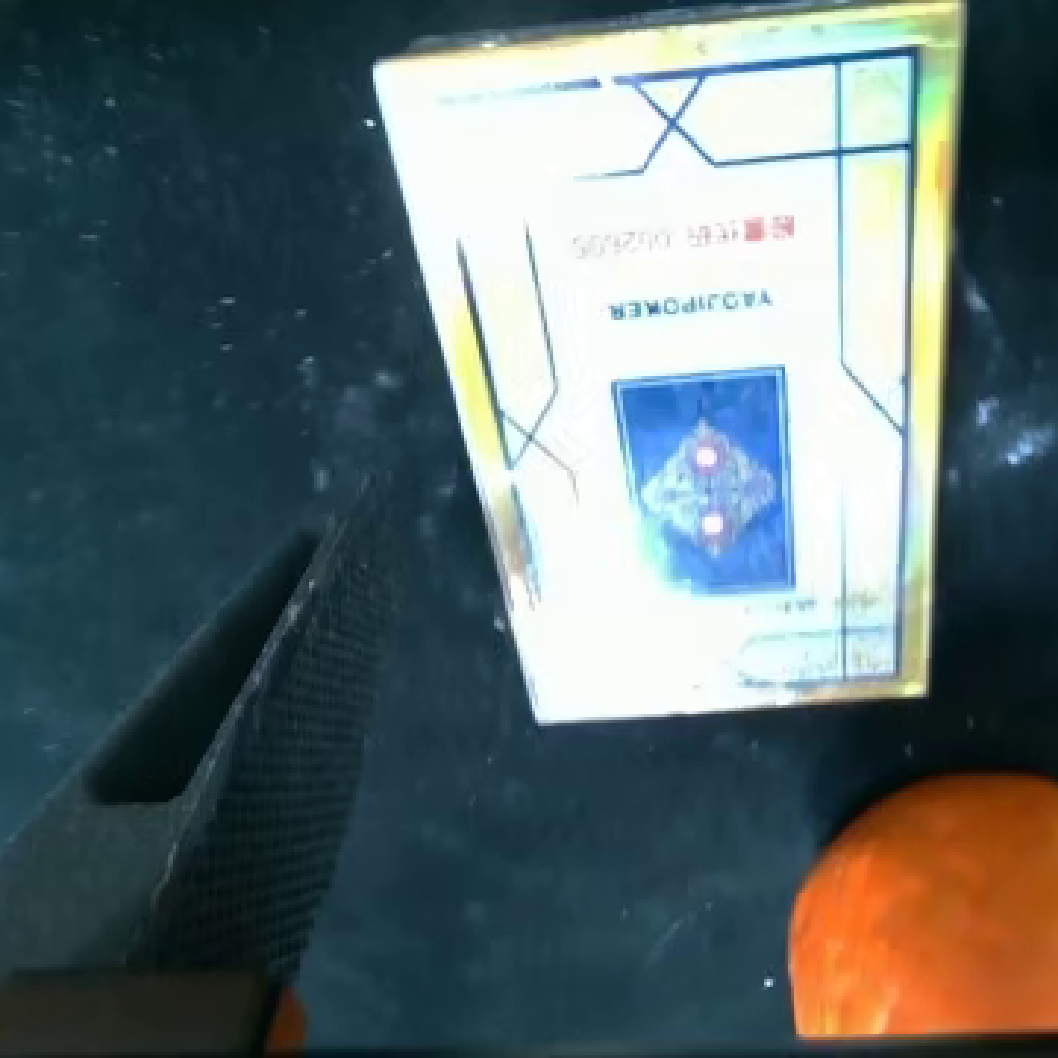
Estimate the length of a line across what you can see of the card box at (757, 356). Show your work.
Real span ≈ 5.9 cm
Edge pixels: (450, 378), (946, 343)
Span in pixels = sqrt((946 - 450)^2 + (378 - 343)^2) = 497 px
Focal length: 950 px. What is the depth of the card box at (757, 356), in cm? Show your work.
Depth = focal length * real span / span in pixels = 950 * 5.9 / 497 = 11.3 cm
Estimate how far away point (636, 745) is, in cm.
17.2
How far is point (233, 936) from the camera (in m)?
0.077
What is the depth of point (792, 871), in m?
0.194
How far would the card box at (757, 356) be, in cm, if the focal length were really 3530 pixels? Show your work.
Depth = focal length * real span / span in pixels = 3530 * 5.9 / 497 = 41.9 cm
